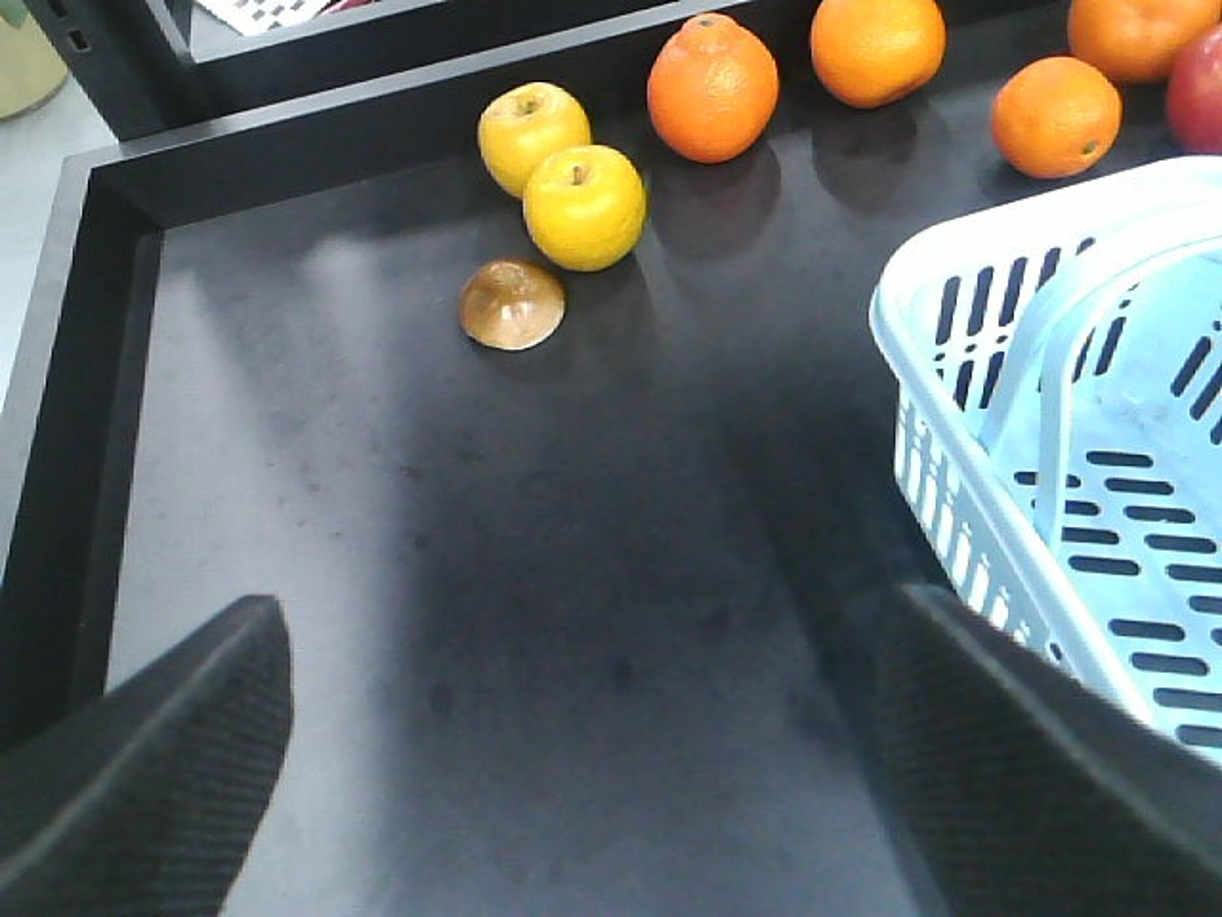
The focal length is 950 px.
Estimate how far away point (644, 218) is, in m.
0.67
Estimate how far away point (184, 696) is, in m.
0.09
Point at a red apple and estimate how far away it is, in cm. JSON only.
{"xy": [1194, 90], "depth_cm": 57.7}
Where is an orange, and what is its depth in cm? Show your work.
Position in the image: (715, 85)
Opposite edges: (660, 54), (765, 127)
Size in pixels = sqrt((765 - 660)^2 + (127 - 54)^2) = 128 px
Actual size: about 8.9 cm
Distance = focal length * actual size / size in pixels = 950 * 8.9 / 128 = 66.1 cm
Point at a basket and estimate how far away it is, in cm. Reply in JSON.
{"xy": [1045, 325], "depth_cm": 30.0}
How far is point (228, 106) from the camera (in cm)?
77.2
